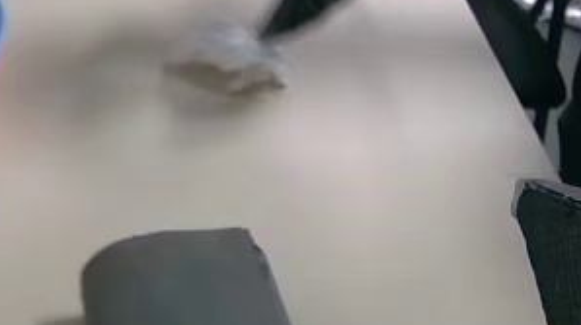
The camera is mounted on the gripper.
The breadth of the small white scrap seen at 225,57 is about 3.5 cm.
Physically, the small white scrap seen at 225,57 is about 5.6 cm in length.
